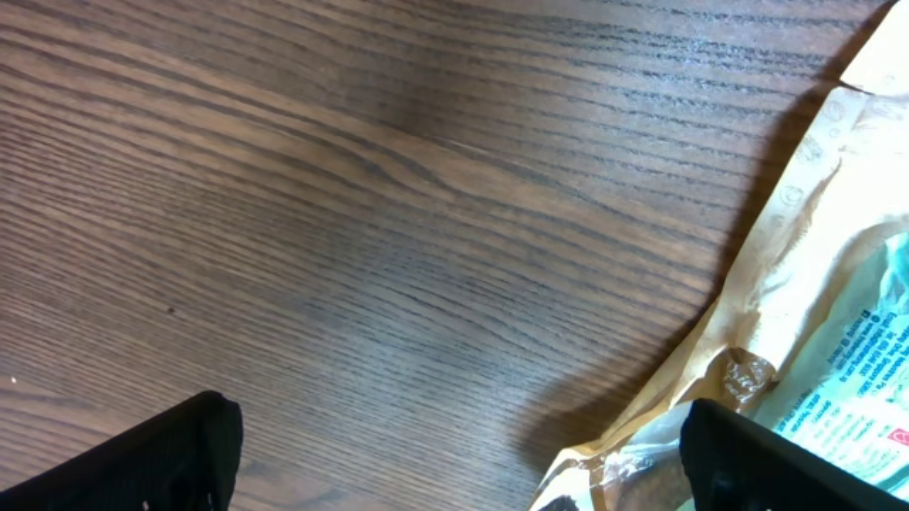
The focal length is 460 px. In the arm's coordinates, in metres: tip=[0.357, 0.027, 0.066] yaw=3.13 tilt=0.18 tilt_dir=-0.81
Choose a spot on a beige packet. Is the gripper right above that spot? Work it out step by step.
Beige packet: pixel (838, 205)
Going straight down, the gripper lands at: (480, 286)
Gap right in the image ~ 0.101 m
Gap up in the image ~ 0.037 m
Image right, in the arm's axes = (cos(yaw), sin(yaw)) = (cos(3.13), sin(3.13)) = (-1.000, 0.012)
Image up, in the arm's axes = (-sin(yaw), cos(yaw)) = (-0.012, -1.000)
Move = gap right * image right + gap up * image up = 0.101 * (-1.000, 0.012) + 0.037 * (-0.012, -1.000) = (-0.101, -0.036) m
Target = tip + move = (0.357, 0.027) + (-0.101, -0.036) = (0.256, -0.009) m
Distance to move = sqrt((-0.101)**2 + (-0.036)**2) = 0.107 m
Lined up (within 0.02 m)? 0.107 >= 0.02, so no
